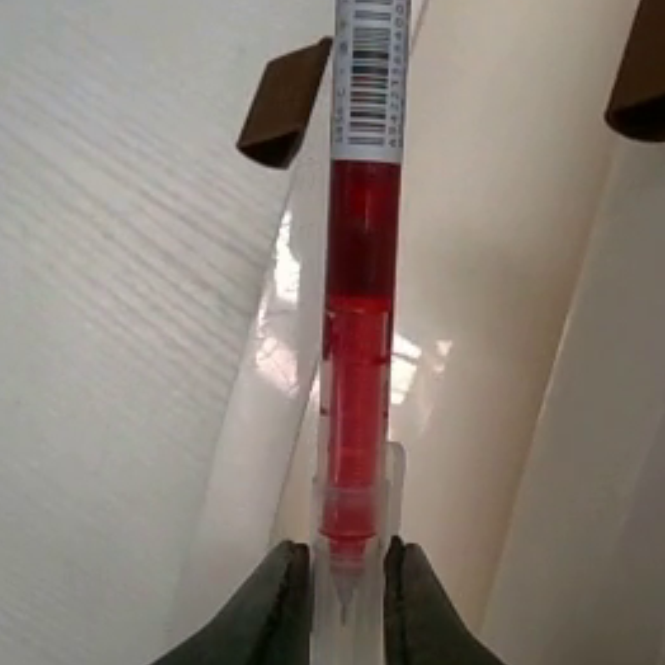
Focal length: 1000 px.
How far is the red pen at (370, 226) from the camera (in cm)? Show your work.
True size: about 1.0 cm
Edge pixels: (327, 224), (398, 228)
Size in the image = sqrt((398 - 327)^2 + (228 - 224)^2) = 71 px
Depth = focal length * true size / size in the image = 1000 * 1.0 / 71 = 14.1 cm
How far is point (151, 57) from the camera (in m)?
0.324
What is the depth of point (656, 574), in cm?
13.1
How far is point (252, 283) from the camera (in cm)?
32.7
